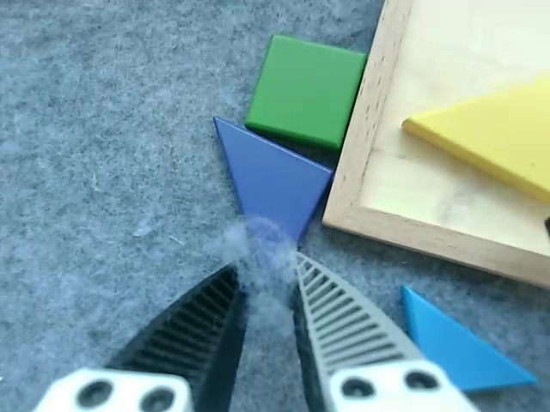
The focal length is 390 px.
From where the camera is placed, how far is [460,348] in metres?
0.117

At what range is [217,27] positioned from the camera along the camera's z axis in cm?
15.0

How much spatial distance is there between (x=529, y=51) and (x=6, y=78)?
19.7 cm

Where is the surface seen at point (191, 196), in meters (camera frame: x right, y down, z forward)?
(-0.031, -0.004, 0.141)

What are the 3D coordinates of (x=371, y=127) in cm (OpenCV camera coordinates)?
(3.2, -2.6, 12.9)

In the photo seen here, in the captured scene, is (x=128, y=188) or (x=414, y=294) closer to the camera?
(x=414, y=294)

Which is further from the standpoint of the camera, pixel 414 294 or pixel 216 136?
pixel 216 136

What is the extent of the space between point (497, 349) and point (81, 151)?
161 mm

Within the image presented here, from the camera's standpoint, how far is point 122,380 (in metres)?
0.072

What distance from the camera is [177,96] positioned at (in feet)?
0.484

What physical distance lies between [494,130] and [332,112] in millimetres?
52

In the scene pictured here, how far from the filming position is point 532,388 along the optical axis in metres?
0.122

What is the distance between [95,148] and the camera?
0.485 feet

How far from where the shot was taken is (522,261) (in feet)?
0.393

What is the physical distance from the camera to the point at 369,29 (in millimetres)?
144

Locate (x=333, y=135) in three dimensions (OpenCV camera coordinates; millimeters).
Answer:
(20, -24, 130)

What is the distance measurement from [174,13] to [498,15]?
11.9 centimetres

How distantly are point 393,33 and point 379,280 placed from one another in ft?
0.277

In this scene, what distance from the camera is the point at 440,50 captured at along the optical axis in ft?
0.446

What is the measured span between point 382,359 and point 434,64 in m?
0.104
